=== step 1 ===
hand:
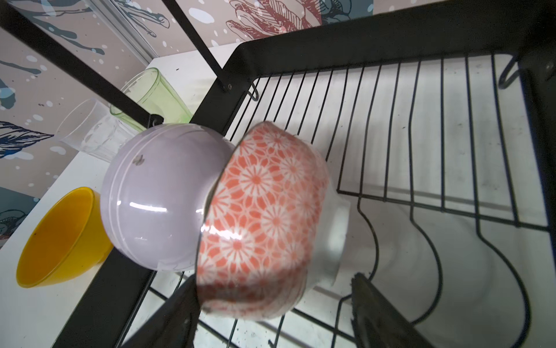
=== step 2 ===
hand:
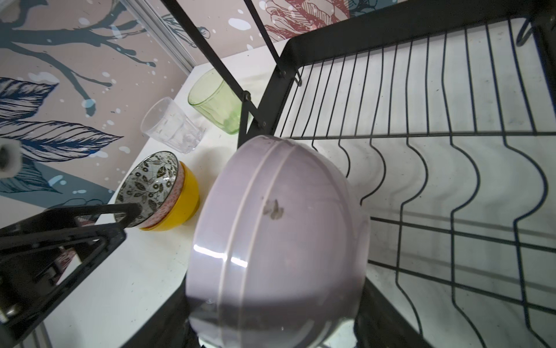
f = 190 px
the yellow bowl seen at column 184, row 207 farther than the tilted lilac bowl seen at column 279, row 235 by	22.8 cm
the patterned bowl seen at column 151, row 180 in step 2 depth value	34.0 cm
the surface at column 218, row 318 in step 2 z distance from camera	6.9 cm
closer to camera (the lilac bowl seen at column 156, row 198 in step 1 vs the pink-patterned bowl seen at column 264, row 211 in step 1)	the pink-patterned bowl
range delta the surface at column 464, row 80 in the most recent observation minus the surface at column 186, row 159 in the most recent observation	-21.5 cm
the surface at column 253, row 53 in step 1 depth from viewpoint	25.9 cm
